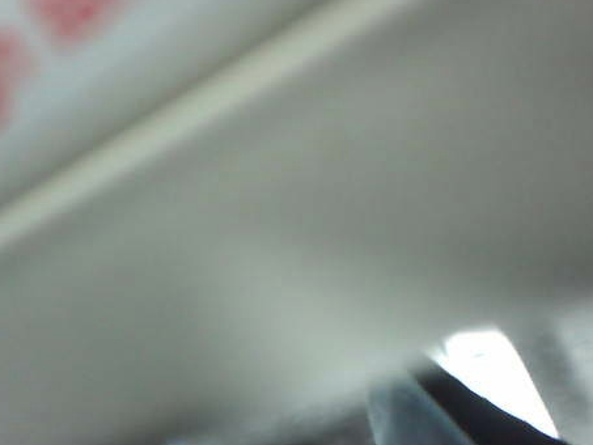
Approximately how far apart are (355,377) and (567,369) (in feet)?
0.579

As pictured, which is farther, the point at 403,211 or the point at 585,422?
the point at 585,422

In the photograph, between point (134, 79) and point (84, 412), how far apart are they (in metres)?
0.053

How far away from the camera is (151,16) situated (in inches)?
3.49

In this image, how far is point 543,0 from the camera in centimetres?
7.4

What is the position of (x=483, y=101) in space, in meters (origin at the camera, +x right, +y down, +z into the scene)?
(0.023, -0.015, 0.075)

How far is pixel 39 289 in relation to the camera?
0.092m

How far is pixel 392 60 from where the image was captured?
78 mm

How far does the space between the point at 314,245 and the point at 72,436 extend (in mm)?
50

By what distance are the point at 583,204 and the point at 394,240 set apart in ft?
0.076

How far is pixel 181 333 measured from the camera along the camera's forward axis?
87 mm

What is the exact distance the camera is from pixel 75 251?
0.090m

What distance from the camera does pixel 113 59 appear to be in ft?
0.299

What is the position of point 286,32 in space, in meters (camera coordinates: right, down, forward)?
(-0.002, -0.027, 0.084)

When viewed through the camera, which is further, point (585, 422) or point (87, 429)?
point (585, 422)

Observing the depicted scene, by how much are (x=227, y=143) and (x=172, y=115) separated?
10 mm

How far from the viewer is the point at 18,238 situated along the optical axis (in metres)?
0.090

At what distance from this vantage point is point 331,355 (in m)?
0.084

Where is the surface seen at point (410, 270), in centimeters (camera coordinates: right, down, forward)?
(1.5, 0.6, 8.0)

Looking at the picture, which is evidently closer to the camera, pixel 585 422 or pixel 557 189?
pixel 557 189
